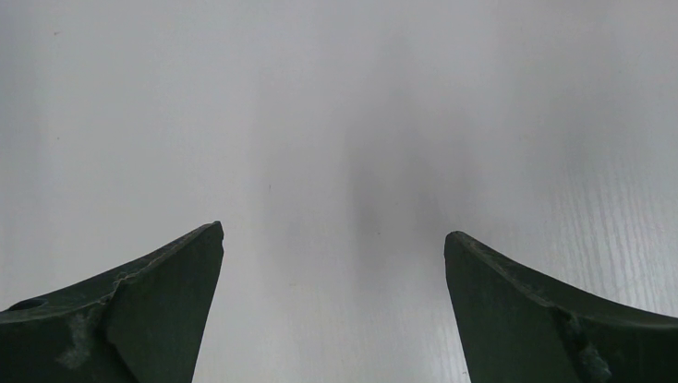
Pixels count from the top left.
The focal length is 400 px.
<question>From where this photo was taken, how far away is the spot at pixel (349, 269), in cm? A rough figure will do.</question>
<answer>about 27 cm</answer>
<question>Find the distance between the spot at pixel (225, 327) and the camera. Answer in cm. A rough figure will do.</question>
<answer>about 31 cm</answer>
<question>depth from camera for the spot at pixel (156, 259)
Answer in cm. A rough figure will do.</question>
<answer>about 11 cm</answer>
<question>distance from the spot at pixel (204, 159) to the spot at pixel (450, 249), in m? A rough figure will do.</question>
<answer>about 0.24 m</answer>
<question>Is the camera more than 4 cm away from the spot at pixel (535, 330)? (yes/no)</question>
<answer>yes</answer>
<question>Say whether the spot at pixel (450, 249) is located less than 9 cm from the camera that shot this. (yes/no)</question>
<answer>no</answer>
